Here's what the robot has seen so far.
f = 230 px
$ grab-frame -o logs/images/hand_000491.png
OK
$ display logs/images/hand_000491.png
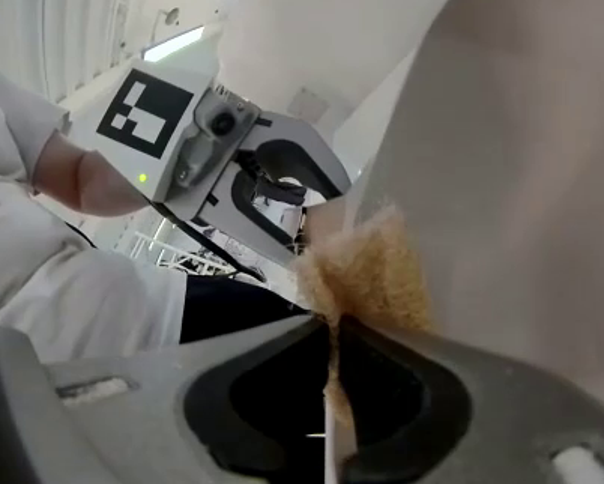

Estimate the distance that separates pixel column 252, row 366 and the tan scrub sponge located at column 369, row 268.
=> Roughly 7.1 centimeters
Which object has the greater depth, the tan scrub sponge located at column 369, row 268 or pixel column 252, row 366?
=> The tan scrub sponge located at column 369, row 268
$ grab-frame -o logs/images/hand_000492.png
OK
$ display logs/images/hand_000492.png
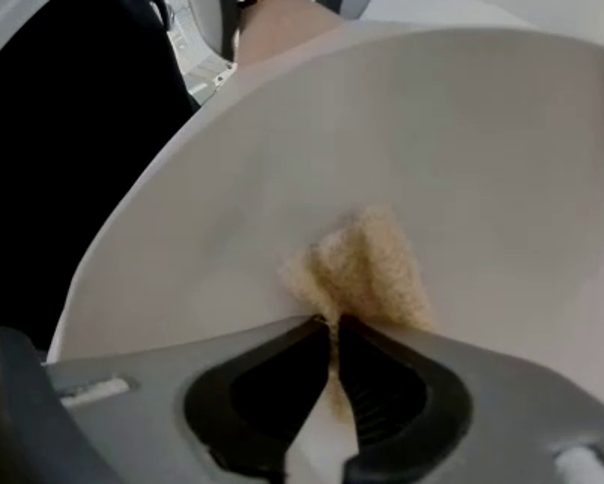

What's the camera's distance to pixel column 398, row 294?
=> Roughly 11.0 centimeters
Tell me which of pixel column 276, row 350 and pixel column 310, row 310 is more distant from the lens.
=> Pixel column 310, row 310
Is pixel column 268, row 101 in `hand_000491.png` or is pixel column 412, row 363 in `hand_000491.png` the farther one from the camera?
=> Pixel column 268, row 101 in `hand_000491.png`
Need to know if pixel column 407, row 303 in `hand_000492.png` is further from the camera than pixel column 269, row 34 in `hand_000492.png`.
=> Yes
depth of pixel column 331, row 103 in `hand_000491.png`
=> Roughly 31.8 centimeters
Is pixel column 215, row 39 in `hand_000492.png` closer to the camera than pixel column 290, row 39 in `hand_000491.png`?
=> Yes
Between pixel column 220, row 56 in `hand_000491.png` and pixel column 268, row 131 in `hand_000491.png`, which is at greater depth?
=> Pixel column 220, row 56 in `hand_000491.png`
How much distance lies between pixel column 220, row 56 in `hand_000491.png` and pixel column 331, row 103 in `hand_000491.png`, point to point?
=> Roughly 20.0 centimeters
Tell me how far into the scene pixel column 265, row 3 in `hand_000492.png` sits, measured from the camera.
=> Roughly 7.9 centimeters
